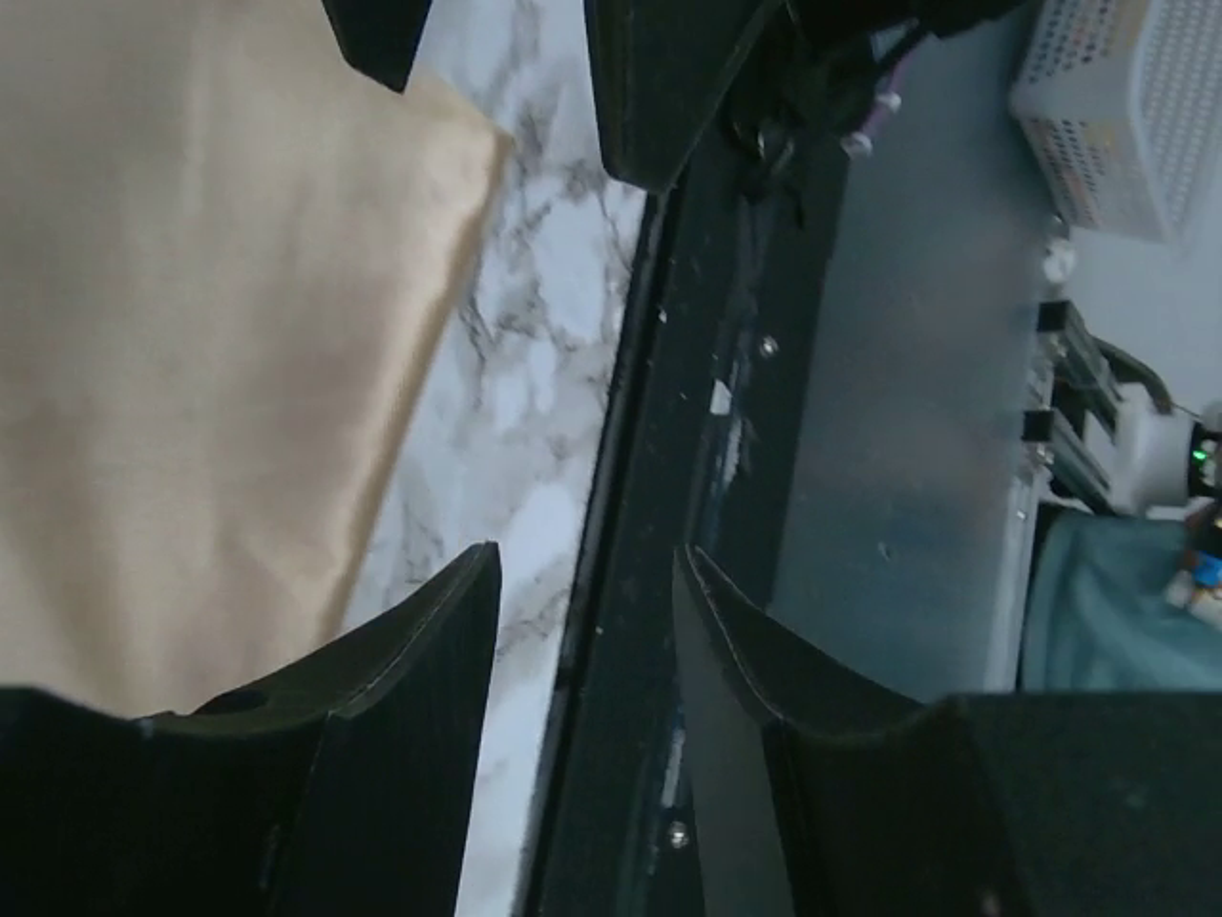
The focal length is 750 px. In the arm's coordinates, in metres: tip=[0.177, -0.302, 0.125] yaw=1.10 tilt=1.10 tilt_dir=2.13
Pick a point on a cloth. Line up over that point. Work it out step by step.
Cloth: at (239, 224)
Going straight down, the gripper lands at: (345, 529)
Error right in the image: about -0.031 m
Error up in the image: about 0.084 m
Image right, in the arm's axes = (cos(yaw), sin(yaw)) = (cos(1.10), sin(1.10)) = (0.454, 0.891)
Image up, in the arm's axes = (-sin(yaw), cos(yaw)) = (-0.891, 0.454)
Move = error right * image right + error up * image up = -0.031 * (0.454, 0.891) + 0.084 * (-0.891, 0.454) = (-0.089, 0.011) m
Goal = tip + move = (0.177, -0.302) + (-0.089, 0.011) = (0.088, -0.291) m
Length of the move = sqrt((-0.089)^2 + 0.011^2) = 0.090 m
Already lined up (within 0.02 m)? 0.090 >= 0.02, so no
